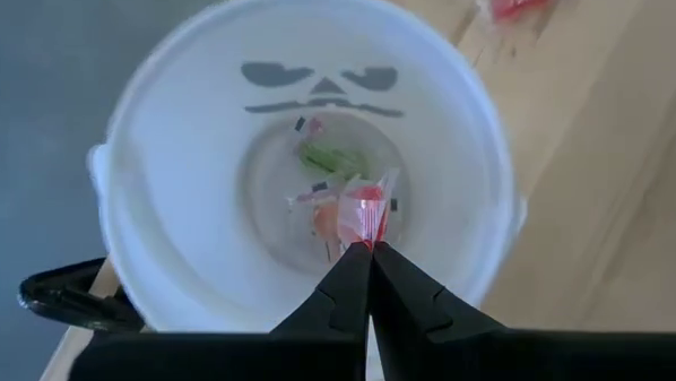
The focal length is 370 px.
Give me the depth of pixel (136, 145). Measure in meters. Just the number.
0.143

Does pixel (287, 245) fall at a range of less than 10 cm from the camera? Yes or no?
no

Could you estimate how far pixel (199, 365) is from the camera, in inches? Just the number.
1.4

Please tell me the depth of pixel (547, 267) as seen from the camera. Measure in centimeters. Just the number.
23.4

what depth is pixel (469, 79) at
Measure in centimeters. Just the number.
13.2

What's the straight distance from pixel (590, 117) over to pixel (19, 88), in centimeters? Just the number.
157.5

